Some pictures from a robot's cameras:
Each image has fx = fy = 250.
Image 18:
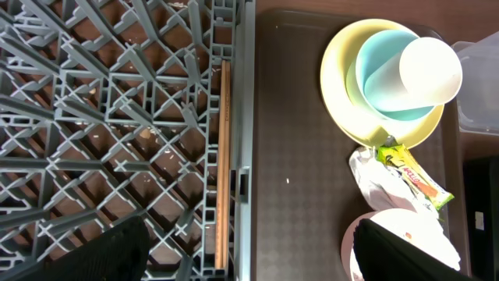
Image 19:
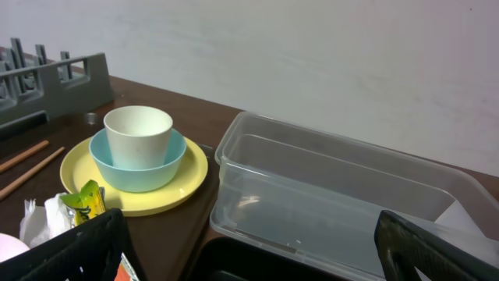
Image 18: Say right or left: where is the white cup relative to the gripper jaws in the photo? right
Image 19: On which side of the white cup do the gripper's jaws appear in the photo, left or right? right
